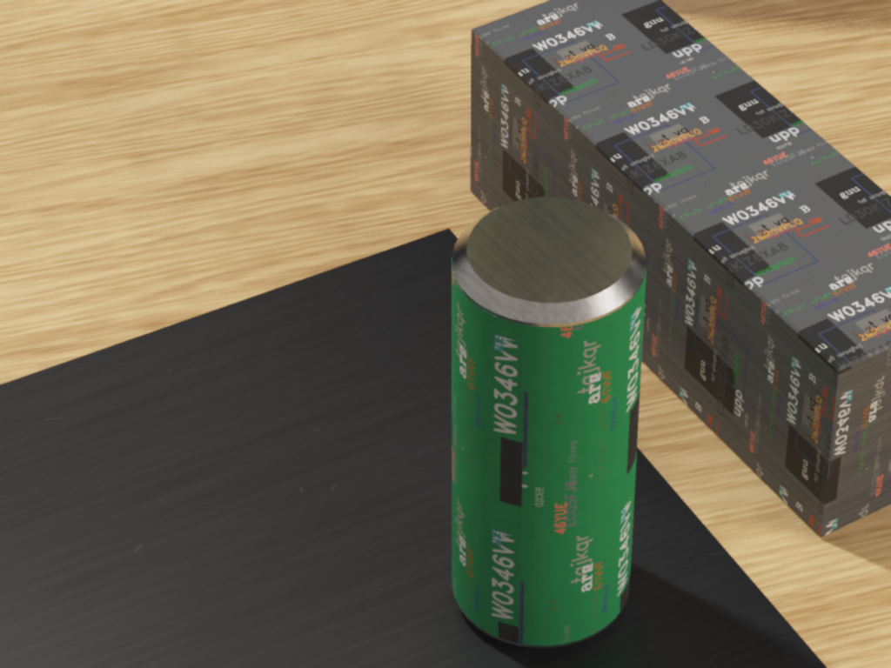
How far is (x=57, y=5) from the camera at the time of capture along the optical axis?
1.16m

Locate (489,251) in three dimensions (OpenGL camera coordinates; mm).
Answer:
(12, 22, -847)

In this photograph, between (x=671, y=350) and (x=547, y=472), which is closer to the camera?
(x=547, y=472)

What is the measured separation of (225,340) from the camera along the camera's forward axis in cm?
102.2

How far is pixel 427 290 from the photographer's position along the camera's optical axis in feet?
3.42

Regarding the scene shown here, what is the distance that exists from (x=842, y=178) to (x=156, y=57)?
28.8 cm

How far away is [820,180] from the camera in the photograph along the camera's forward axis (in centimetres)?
97.3

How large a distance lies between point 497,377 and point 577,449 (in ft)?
0.11

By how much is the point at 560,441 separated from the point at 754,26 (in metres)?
0.34

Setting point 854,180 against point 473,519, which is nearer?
point 473,519

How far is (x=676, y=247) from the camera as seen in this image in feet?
3.17

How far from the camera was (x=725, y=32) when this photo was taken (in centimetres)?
115.1

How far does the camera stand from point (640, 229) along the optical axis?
982 millimetres

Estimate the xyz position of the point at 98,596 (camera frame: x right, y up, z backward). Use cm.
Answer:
(-10.4, -7.9, -93.6)

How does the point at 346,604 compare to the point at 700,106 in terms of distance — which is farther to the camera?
the point at 700,106

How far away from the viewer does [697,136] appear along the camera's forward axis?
38.98 inches

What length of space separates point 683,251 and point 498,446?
127 mm
